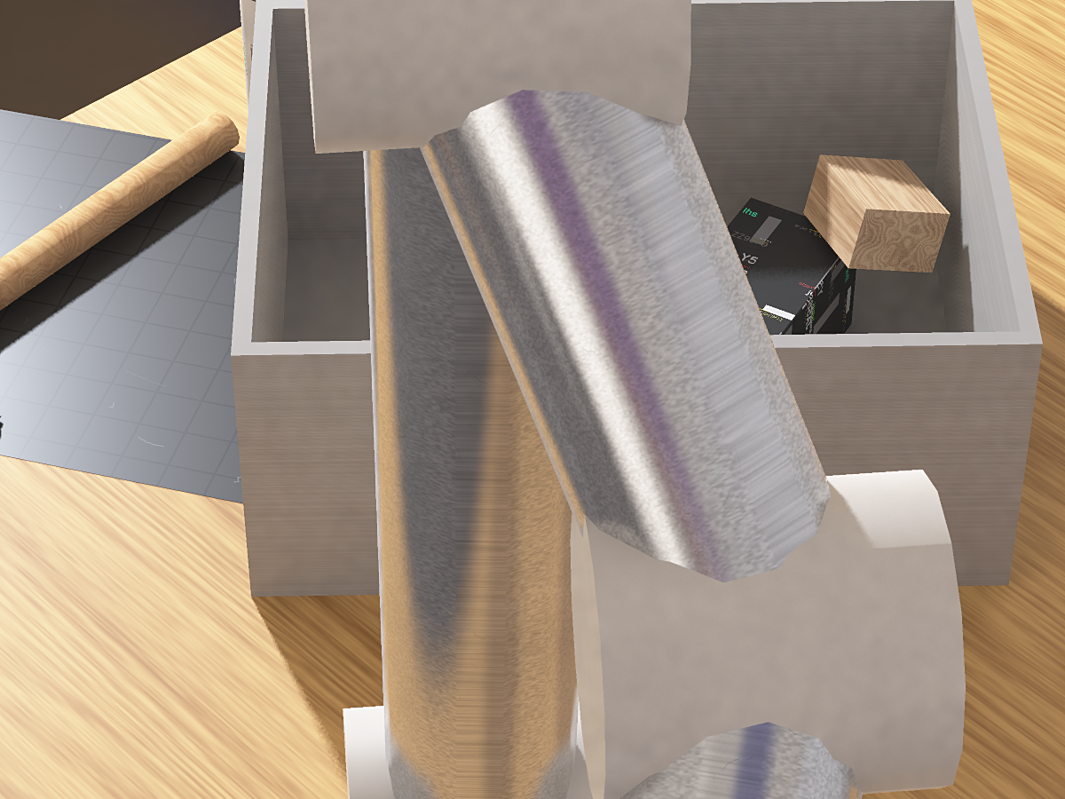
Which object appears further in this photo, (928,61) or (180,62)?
(180,62)

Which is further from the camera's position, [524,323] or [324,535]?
[324,535]

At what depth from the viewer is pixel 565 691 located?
128.4cm

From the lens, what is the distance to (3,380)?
183.6 cm

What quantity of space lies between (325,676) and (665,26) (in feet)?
2.535

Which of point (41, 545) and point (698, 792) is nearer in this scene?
point (698, 792)

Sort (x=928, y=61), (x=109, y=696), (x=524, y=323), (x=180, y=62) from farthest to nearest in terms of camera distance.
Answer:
(x=180, y=62), (x=928, y=61), (x=109, y=696), (x=524, y=323)

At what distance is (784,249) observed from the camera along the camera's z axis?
5.938 feet

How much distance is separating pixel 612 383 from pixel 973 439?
688mm

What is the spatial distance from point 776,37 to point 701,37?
0.042 m

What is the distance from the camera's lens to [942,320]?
6.132 feet

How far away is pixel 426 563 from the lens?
1.190 metres

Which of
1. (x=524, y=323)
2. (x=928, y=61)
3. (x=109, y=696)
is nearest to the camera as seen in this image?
(x=524, y=323)

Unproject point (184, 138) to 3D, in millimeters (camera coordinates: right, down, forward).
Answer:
(-210, -157, 1958)

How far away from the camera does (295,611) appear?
67.04 inches

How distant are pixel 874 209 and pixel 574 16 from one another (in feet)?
2.727

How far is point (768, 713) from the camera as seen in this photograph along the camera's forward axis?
998 millimetres

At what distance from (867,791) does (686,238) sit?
7.43 inches

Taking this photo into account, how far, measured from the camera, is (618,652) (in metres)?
0.991

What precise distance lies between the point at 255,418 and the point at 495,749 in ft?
1.261

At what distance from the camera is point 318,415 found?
63.93 inches

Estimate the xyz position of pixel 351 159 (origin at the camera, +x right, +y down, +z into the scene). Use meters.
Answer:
(-0.105, -0.139, 1.883)

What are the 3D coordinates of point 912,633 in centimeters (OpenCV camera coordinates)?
(11.7, 7.2, 99.8)
